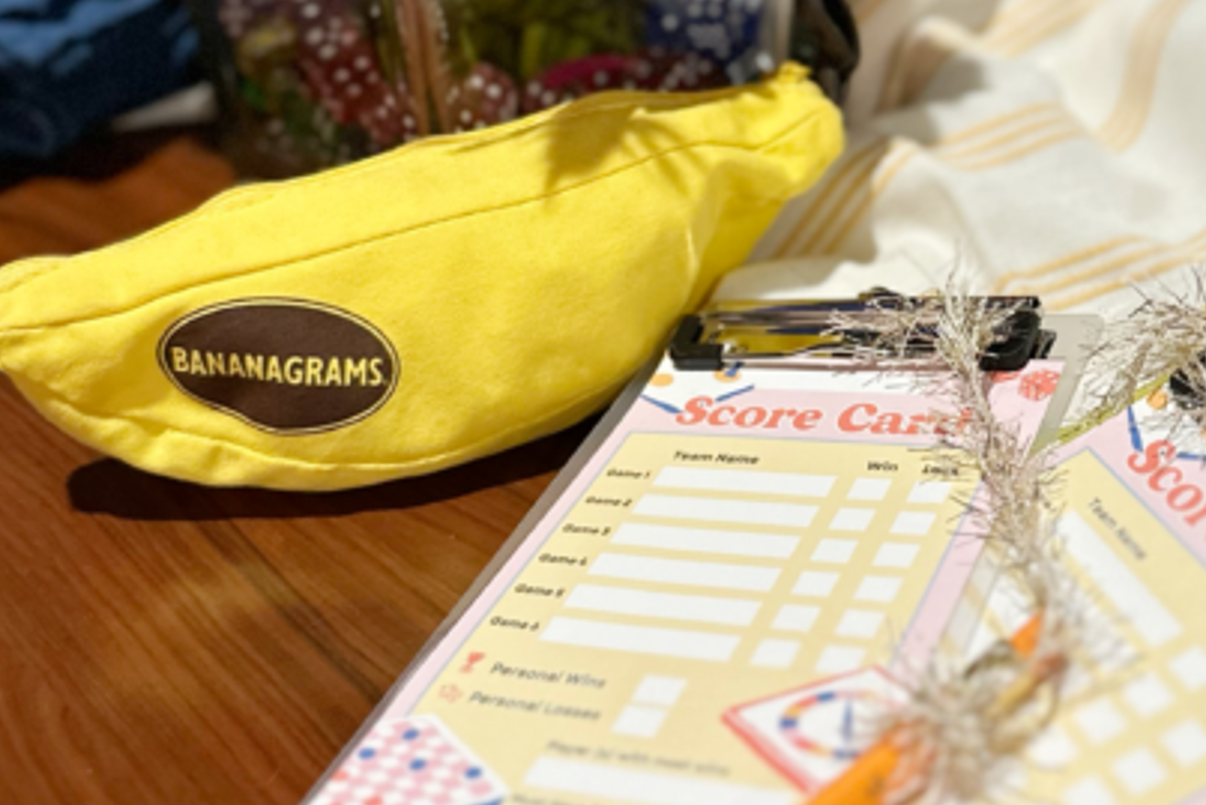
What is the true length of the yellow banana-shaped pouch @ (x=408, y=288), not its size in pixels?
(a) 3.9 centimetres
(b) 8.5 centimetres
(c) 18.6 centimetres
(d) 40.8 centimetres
(c) 18.6 centimetres
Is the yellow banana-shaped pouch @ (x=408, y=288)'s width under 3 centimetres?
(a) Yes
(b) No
(b) No
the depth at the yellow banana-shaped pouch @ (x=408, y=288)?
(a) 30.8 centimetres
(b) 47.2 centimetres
(b) 47.2 centimetres
